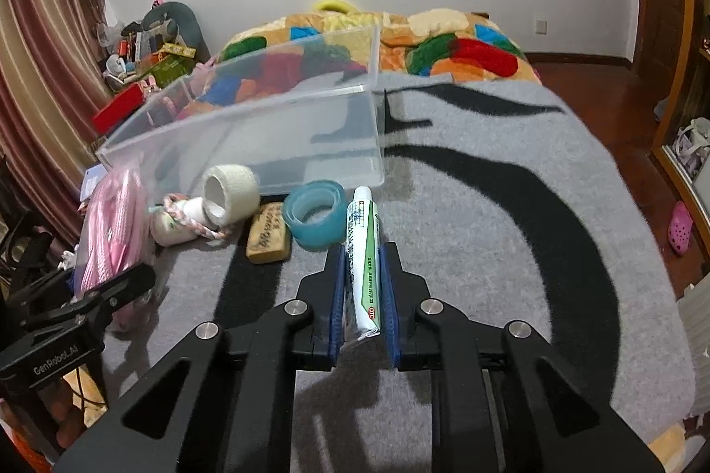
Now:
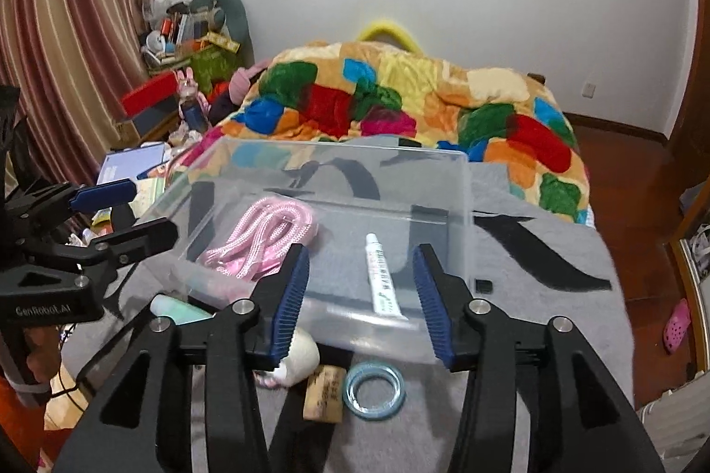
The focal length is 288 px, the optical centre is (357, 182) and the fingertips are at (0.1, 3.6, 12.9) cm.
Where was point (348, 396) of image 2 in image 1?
[289, 218]
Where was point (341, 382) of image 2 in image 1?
[282, 209]
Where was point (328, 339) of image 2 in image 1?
[273, 187]
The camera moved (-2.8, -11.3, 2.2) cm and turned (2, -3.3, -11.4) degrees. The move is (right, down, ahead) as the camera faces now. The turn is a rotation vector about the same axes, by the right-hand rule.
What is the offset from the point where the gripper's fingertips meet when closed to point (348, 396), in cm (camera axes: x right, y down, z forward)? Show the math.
In image 1: (289, 218)
Lens distortion: too large to triangulate
Estimated depth: about 14.2 cm
Right of the camera: about -0.6 cm
Down from the camera: about 13.3 cm
From the fingertips = (right, down, depth) - fingertips = (-0.6, 13.3, 14.2) - (0.1, 3.6, 12.9) = (-0.7, 9.7, 1.3) cm
Between the fingers? no
